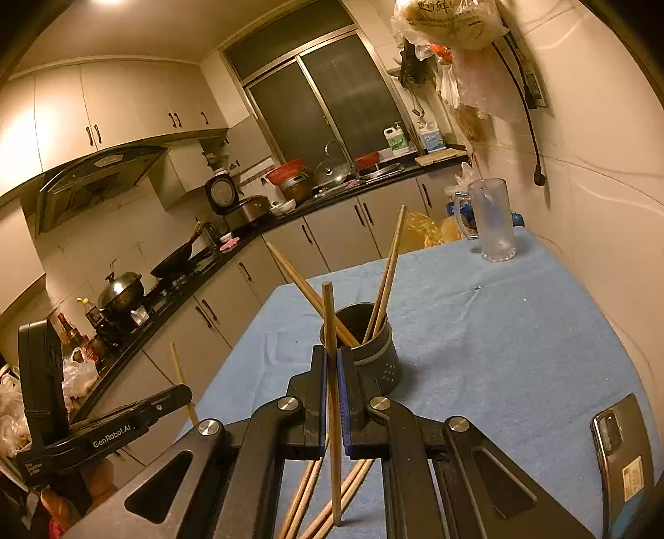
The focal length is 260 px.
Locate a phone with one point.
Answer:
[621, 452]

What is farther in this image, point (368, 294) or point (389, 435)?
point (368, 294)

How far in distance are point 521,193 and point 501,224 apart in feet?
1.511

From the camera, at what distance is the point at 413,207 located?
4.466ft

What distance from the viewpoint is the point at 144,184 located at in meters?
1.377

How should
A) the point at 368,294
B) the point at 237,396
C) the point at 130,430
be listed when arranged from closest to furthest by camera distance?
the point at 130,430
the point at 237,396
the point at 368,294

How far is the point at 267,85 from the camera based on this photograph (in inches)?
63.79

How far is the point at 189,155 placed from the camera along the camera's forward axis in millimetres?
1466

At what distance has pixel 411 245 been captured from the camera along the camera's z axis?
0.819 meters

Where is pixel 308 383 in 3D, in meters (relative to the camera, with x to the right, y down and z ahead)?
(-0.007, 0.038, 0.094)

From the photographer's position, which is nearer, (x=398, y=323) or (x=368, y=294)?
(x=398, y=323)

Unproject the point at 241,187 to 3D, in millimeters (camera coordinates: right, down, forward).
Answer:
(-769, -897, 2085)

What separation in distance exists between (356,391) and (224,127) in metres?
2.346

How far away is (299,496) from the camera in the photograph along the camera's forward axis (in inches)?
8.21

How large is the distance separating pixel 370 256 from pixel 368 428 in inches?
62.01

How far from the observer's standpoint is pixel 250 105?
169.4 centimetres

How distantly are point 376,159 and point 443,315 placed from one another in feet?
5.654

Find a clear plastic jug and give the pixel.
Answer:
[492,220]

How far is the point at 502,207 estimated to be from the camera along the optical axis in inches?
14.33
